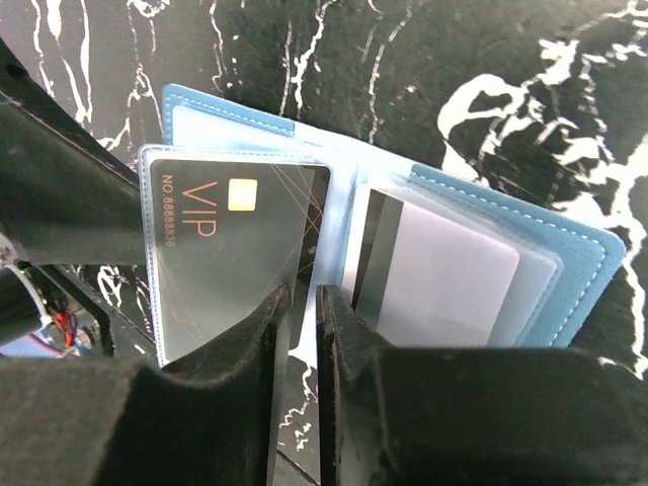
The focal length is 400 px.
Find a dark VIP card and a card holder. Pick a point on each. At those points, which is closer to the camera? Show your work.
Dark VIP card: at (237, 223), depth ~ 12.6 cm
Card holder: at (570, 258), depth ~ 10.1 cm
Compare the depths: 10.1 < 12.6
Answer: card holder
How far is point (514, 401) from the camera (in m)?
0.032
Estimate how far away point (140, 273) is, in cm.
24.8
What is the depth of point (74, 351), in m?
0.363
